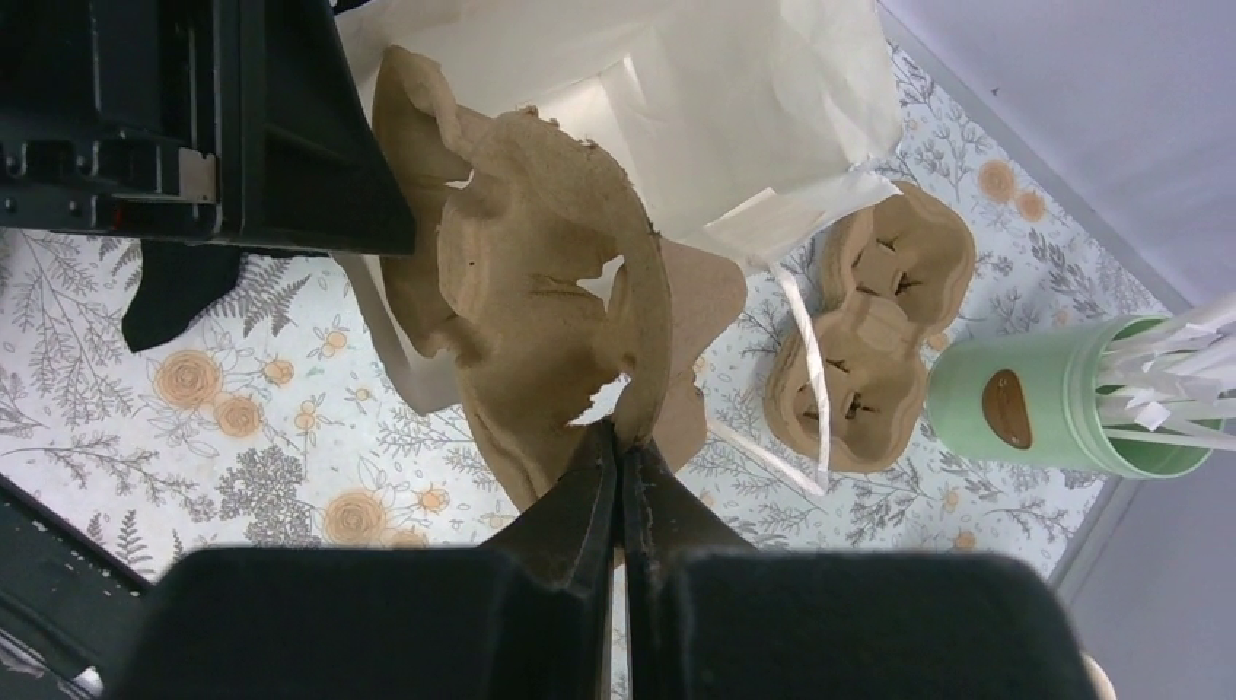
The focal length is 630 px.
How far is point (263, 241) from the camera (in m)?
0.14
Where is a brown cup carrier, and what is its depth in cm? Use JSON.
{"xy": [898, 248], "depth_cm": 50.6}
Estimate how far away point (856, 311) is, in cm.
45.9
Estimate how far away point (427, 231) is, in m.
0.20
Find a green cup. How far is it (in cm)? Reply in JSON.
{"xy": [1010, 385], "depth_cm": 44.9}
